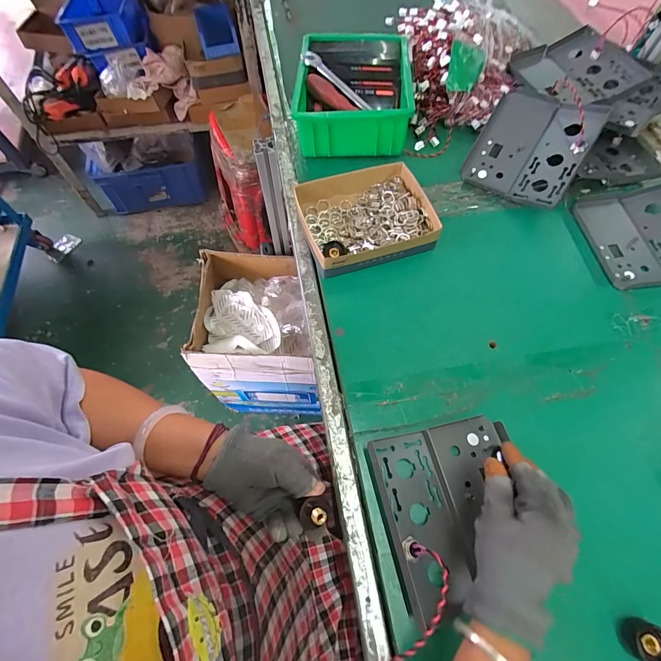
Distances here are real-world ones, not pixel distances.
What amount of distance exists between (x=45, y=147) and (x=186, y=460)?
135.0 cm

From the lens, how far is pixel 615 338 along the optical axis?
0.44m

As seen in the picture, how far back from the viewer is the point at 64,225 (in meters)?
1.52

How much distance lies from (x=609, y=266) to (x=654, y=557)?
0.35m

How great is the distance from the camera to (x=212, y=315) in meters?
0.90

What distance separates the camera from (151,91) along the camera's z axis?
43.48 inches

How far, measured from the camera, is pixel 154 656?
0.628ft

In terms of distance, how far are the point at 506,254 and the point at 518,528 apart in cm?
36.9

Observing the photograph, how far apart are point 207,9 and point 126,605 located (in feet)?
4.57

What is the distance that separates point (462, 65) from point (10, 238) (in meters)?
1.59

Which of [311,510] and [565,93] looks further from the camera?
[565,93]

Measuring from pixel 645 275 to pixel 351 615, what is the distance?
0.58m

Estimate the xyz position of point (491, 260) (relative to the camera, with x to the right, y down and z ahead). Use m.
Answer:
(0.227, -0.099, 0.500)

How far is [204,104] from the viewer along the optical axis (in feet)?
3.92

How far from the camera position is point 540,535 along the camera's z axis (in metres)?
0.26

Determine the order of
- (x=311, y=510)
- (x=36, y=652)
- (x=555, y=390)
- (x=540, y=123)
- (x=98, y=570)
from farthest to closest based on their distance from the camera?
1. (x=540, y=123)
2. (x=555, y=390)
3. (x=311, y=510)
4. (x=98, y=570)
5. (x=36, y=652)

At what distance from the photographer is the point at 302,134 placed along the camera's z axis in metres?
0.53

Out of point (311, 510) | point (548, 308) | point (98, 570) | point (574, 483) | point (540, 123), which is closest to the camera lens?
point (98, 570)

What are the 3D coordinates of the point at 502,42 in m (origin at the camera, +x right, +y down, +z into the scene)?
(0.297, -0.498, 0.611)

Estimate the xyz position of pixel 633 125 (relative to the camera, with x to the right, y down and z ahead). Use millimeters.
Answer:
(474, -320, 553)

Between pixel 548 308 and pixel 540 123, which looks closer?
pixel 548 308

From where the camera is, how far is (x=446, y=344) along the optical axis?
0.44 m

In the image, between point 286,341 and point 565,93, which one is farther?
point 286,341
